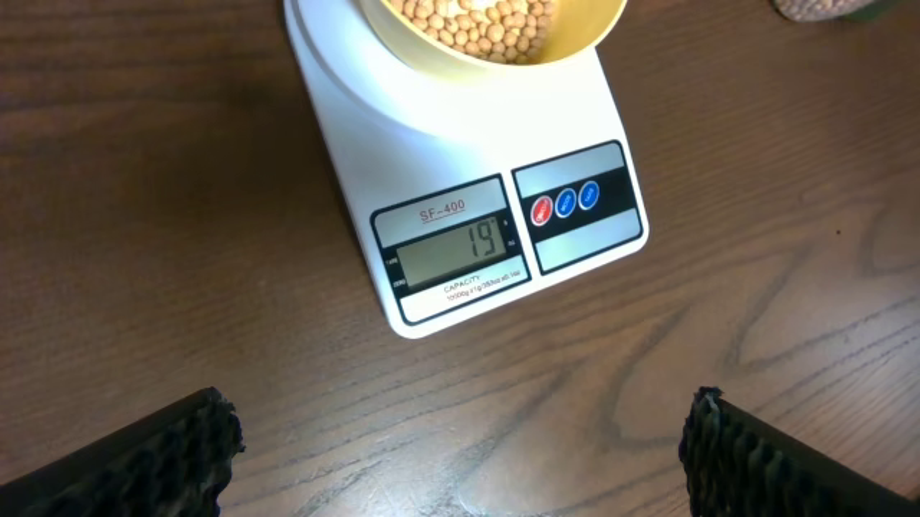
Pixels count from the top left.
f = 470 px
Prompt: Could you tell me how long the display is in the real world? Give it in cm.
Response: I'd say 5.1 cm.

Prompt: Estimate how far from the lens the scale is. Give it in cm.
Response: Approximately 22.6 cm.

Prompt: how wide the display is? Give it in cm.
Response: About 1.8 cm, judging by the image.

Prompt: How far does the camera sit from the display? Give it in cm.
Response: Around 22.3 cm.

